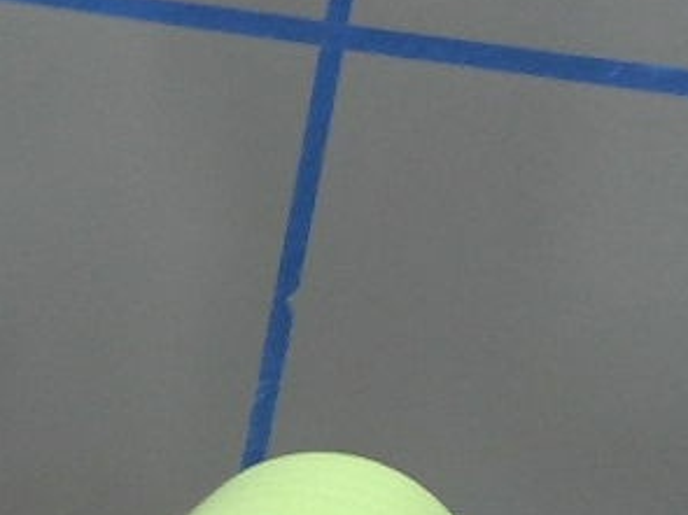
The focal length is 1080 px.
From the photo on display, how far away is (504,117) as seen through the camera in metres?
0.425

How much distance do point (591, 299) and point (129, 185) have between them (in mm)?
196

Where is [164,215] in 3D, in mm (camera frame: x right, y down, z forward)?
(-74, -18, 451)

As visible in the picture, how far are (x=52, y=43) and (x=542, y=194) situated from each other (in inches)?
8.61

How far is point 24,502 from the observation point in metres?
0.457

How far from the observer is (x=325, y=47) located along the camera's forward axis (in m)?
0.432

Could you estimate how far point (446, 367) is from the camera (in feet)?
1.394

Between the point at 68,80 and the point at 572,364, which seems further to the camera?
the point at 68,80

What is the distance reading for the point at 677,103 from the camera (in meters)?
0.409

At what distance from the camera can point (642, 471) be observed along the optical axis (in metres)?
0.408

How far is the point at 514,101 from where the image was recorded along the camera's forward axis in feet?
1.392

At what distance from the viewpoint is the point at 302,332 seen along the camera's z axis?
43.6 cm

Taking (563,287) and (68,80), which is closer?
(563,287)

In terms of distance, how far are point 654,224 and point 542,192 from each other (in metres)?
0.045

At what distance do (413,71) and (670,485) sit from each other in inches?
7.50

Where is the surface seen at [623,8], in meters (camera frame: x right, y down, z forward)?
(0.110, -0.098, 0.413)

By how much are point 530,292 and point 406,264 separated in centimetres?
5.0

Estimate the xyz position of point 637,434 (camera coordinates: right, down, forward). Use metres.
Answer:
(0.112, 0.068, 0.409)

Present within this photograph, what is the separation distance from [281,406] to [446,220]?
0.100 metres

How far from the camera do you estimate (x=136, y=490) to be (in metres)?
0.447
